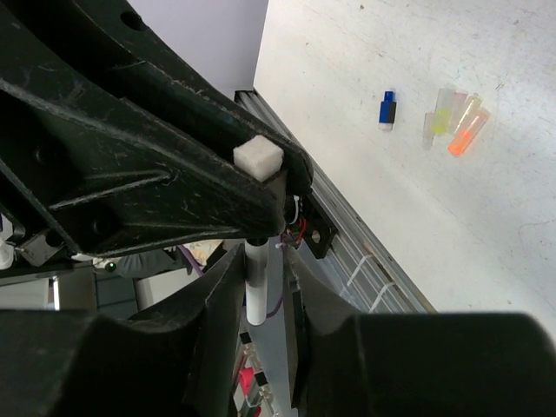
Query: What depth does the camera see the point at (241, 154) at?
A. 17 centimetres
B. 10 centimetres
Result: B
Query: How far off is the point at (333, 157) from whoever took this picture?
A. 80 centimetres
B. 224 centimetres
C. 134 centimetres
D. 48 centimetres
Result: D
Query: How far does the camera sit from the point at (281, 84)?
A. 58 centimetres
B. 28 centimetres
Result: A
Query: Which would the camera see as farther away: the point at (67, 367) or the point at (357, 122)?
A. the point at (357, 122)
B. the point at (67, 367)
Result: A
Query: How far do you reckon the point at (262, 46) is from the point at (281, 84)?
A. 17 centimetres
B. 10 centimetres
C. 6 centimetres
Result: B
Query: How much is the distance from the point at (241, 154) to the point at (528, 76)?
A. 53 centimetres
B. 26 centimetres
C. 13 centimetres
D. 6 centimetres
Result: B
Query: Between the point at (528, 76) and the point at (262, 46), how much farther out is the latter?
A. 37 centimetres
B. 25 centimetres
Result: A
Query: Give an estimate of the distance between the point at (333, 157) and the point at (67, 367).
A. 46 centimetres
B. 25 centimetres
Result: A
